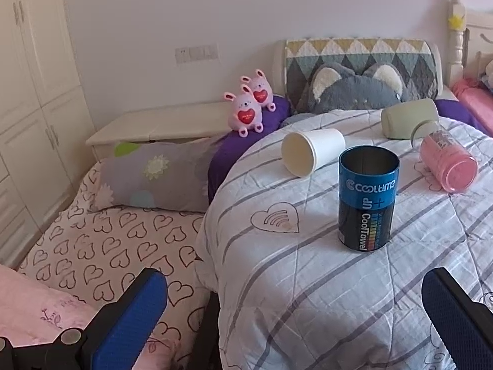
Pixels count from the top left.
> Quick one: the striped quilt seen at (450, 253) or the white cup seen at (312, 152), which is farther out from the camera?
The white cup
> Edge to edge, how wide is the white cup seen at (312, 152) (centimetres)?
Approximately 6 cm
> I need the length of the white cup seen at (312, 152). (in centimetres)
Approximately 11 cm
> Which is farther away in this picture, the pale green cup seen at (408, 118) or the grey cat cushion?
The grey cat cushion
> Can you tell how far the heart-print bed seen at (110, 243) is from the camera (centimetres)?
Approximately 102 cm
